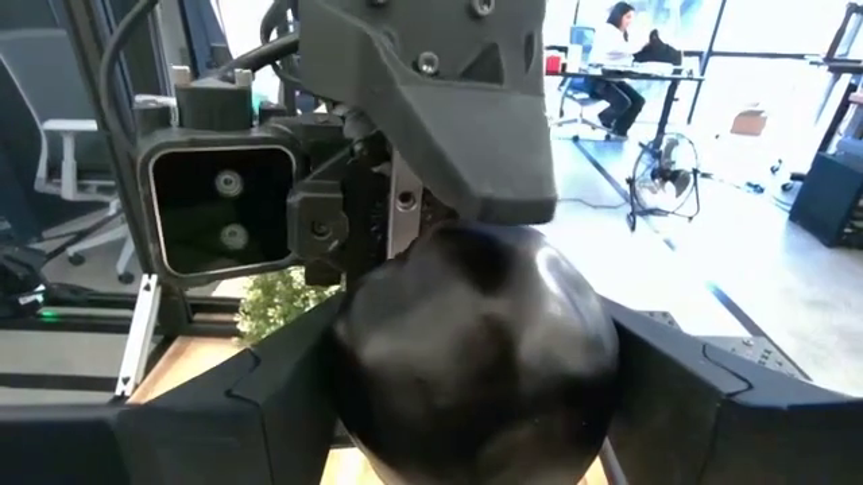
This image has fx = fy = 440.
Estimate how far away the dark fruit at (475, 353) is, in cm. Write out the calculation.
True size: about 5.1 cm
Edges: (336, 353), (616, 353)
Size in pixels = 616 - 336 = 280 px
Depth = focal length * true size / size in pixels = 440 * 5.1 / 280 = 8.0 cm
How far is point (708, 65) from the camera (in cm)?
423.9
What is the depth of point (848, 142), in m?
2.779
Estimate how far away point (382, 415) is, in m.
0.075
